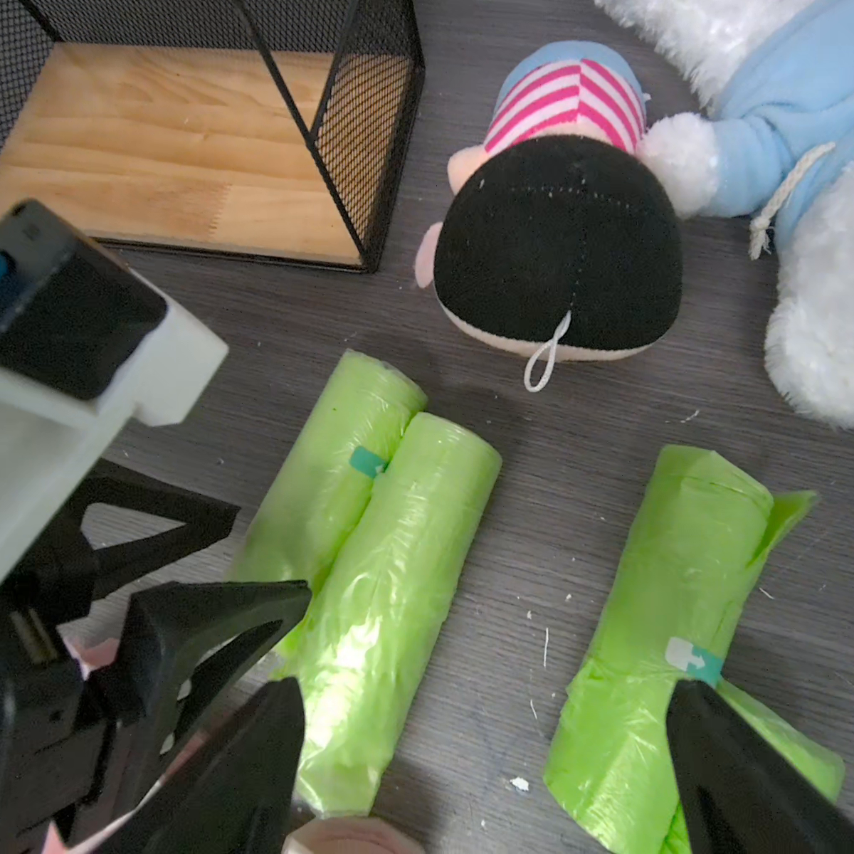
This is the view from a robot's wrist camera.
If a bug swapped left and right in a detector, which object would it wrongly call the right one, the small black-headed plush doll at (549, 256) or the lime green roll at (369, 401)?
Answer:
The lime green roll
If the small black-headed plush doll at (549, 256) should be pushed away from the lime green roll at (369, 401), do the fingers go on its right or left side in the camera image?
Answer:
Left
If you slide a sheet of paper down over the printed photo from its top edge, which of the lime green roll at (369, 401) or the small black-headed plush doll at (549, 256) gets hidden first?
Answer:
The small black-headed plush doll
